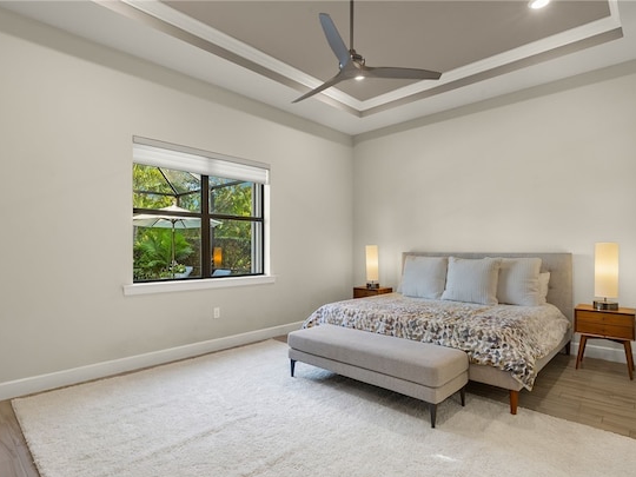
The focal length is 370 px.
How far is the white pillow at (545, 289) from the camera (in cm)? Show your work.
Opposite edges: (546, 271), (542, 303)
Actual size ≈ 33.9 cm
Apparent size = √((546 − 542)² + (303 − 271)²) = 32 px
Distance = focal length × actual size / apparent size = 370 × 33.9 / 32 = 392.0 cm
